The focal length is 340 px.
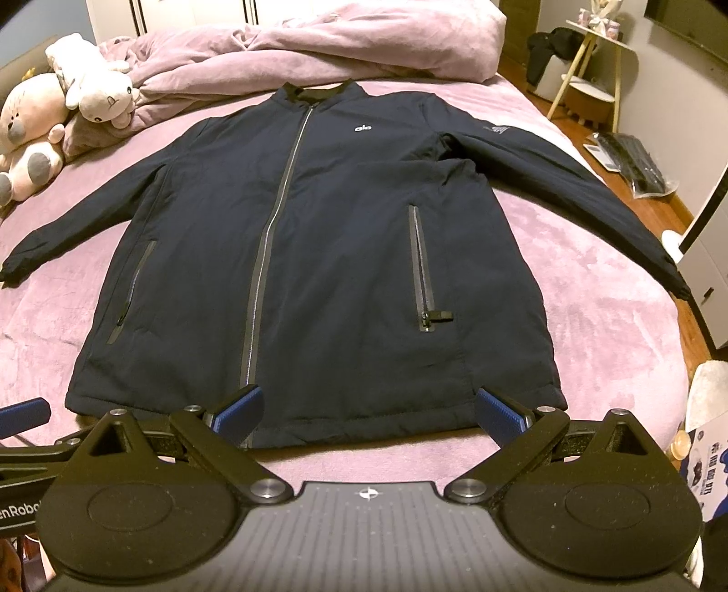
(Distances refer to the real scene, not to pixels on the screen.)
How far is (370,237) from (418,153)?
19.7 cm

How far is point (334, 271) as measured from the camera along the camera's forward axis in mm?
342

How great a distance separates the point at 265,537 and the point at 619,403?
0.36 metres

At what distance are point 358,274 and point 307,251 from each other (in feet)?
0.21

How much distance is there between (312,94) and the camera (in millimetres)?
635

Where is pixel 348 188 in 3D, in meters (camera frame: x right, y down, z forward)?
(-0.027, -0.157, 0.423)

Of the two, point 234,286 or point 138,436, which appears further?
point 234,286

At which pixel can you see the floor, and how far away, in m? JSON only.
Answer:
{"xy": [650, 207], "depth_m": 1.247}

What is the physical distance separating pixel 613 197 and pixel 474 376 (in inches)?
17.50

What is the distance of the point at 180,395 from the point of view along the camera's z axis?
27.1 cm

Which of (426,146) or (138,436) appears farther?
(426,146)

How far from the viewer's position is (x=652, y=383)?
273mm

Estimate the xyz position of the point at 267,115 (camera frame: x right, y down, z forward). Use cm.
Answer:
(-19.7, -37.3, 55.7)

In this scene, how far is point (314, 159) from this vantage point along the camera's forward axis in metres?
0.48

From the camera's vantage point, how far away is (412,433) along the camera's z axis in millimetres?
261

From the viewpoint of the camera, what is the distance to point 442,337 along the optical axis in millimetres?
307

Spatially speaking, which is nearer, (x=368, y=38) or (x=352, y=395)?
(x=352, y=395)

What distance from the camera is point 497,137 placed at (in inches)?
19.74

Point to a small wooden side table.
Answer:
(607, 38)
